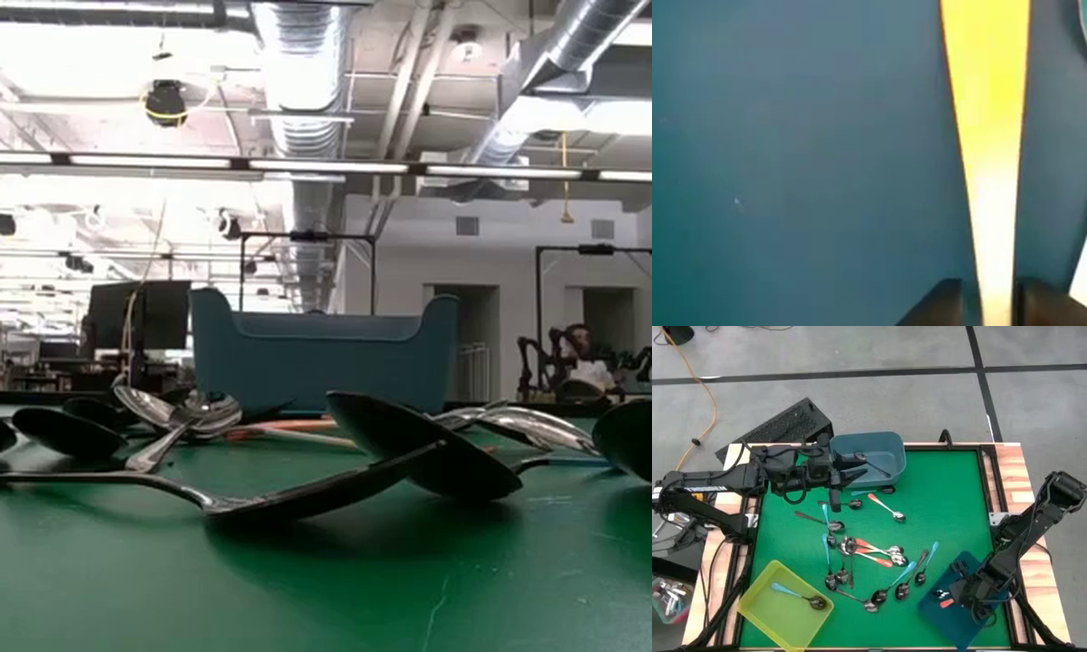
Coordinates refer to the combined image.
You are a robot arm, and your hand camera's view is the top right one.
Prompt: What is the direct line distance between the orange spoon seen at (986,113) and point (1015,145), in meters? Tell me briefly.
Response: 0.009 metres

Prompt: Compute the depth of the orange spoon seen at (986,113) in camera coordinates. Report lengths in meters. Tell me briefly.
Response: It's roughly 0.105 metres from the lens.

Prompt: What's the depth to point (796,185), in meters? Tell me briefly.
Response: The camera is 0.121 metres from point (796,185).

